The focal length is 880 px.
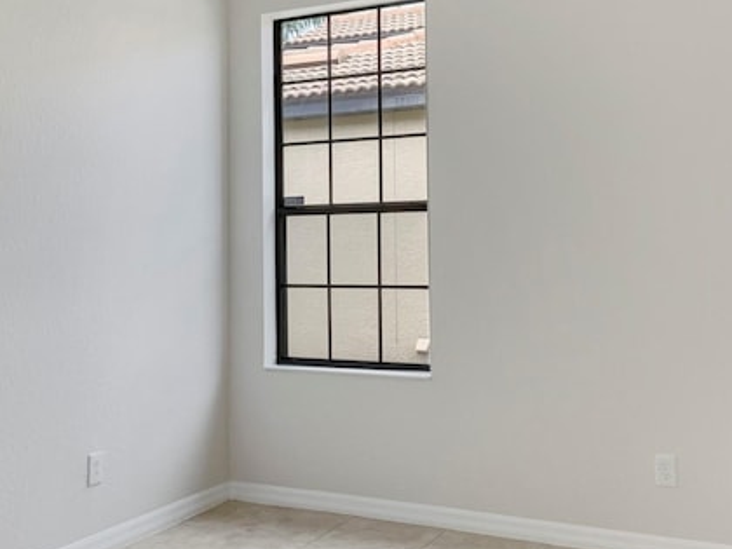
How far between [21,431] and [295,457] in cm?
138

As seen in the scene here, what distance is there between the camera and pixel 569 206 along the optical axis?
360 cm

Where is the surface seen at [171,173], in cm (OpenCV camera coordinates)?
(-88, -46, 396)

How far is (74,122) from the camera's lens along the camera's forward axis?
11.2ft

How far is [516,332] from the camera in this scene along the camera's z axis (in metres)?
3.72

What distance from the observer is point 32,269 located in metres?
3.26

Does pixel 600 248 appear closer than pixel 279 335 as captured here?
Yes

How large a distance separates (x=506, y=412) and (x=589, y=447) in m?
0.36

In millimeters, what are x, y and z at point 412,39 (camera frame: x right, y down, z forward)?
(213, -1084, 4019)

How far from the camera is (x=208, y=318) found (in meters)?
4.22

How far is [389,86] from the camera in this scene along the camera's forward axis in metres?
4.07

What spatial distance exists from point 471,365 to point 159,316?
1383mm

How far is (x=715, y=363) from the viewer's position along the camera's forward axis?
339 centimetres

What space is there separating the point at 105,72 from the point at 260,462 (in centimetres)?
196

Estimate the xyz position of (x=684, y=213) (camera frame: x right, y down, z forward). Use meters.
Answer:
(1.22, -0.24, 3.41)

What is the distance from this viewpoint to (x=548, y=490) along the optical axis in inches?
145

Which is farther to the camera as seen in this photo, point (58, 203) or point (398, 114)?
point (398, 114)

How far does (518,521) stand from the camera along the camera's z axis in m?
3.73

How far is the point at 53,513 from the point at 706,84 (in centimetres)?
297

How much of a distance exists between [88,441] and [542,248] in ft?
6.54
